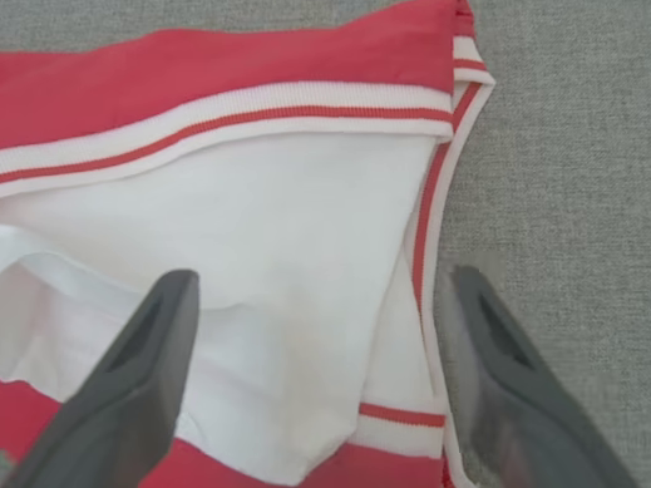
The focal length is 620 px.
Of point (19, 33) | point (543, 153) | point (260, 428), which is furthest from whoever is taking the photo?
point (19, 33)

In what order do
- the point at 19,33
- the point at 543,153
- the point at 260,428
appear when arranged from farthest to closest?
the point at 19,33
the point at 543,153
the point at 260,428

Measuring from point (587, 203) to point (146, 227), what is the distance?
0.457 ft

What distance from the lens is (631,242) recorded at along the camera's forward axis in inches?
7.51

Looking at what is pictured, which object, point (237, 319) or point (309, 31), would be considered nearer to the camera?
point (237, 319)

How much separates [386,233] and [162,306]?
9.8 centimetres

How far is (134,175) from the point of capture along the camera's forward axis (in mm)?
190

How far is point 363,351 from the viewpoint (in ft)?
0.585

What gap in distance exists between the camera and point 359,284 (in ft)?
0.598

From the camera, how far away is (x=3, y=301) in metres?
0.175

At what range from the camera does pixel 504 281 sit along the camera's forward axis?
0.635 ft

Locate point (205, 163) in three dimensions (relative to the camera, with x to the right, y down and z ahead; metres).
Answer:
(-0.036, -0.025, 0.189)

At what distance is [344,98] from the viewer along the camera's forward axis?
0.620 feet

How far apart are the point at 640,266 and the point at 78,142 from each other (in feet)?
0.588

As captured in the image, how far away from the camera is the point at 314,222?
0.187 m

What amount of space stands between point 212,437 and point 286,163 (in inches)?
3.35

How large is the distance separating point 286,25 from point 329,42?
0.041 m

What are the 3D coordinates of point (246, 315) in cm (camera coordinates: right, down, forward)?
(-2.3, 2.1, 18.1)

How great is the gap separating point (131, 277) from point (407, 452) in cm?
9.5

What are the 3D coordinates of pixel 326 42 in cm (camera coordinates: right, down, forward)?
(0.1, -6.4, 19.8)

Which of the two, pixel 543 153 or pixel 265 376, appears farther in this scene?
pixel 543 153

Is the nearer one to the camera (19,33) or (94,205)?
(94,205)

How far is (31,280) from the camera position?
18.1 cm
